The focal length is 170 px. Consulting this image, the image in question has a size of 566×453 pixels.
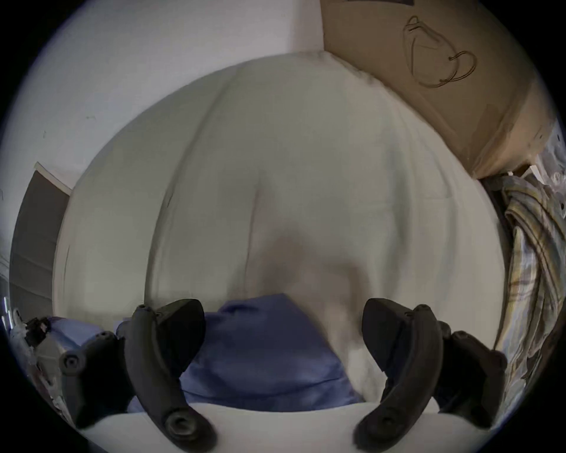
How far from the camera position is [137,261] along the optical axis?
0.455ft

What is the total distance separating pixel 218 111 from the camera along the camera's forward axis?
220 mm

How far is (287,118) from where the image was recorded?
183 mm

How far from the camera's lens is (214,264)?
12.6cm

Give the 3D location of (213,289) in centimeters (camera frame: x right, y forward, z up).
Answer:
(-5.5, 11.9, -4.9)

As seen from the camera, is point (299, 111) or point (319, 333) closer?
point (319, 333)

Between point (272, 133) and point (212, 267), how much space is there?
15.5cm

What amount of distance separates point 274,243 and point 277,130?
13.3 centimetres

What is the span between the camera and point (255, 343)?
2.85 inches

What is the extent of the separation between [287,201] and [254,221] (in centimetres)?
3.2

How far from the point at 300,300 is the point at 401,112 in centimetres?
29.2

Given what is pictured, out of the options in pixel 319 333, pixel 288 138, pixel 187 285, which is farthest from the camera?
pixel 288 138

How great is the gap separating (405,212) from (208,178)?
193 mm

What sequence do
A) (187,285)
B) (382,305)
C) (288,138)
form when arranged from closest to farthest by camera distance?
(382,305) → (187,285) → (288,138)

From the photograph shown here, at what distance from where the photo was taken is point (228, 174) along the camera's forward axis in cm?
15.9

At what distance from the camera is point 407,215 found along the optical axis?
11.9cm

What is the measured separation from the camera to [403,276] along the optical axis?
0.335 ft

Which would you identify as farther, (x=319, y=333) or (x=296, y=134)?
(x=296, y=134)

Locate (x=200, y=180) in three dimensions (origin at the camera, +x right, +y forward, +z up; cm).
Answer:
(-8.8, 16.2, 5.0)

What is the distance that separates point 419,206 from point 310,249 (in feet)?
0.364

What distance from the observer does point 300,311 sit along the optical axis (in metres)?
0.106

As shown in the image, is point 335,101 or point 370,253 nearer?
point 370,253

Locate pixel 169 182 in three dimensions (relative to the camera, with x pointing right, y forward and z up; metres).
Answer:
(-0.140, 0.172, 0.055)
